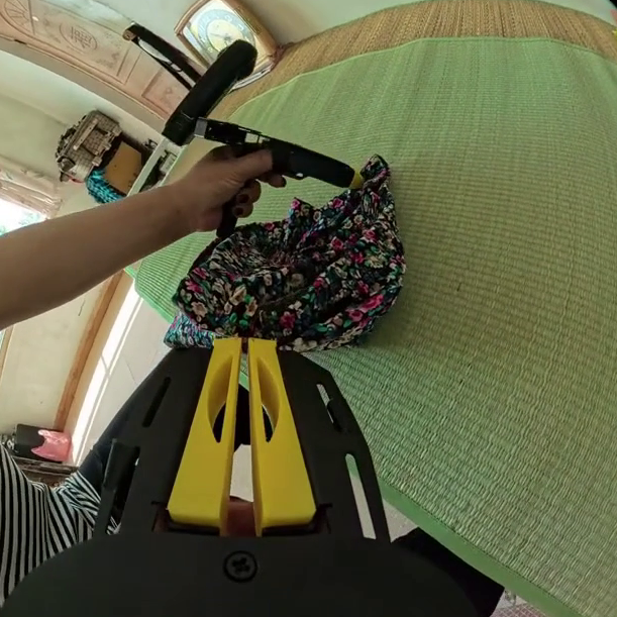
> Is the spot at x=362, y=170 in excess of 0.14 meters from the lens?
yes
> Tell me how far into the scene the spot at x=447, y=427 sits, measured from the camera.
0.193 meters
> Which one is closer to the lens, the spot at x=394, y=404 or the spot at x=336, y=192, in this image?
the spot at x=394, y=404
> Could you estimate how far the spot at x=426, y=382 is from the camera?
0.217 meters
> From this vantage point, how far off is the spot at x=460, y=267?
0.239 meters
> need distance the spot at x=426, y=382 to the spot at x=460, y=267
0.104 meters
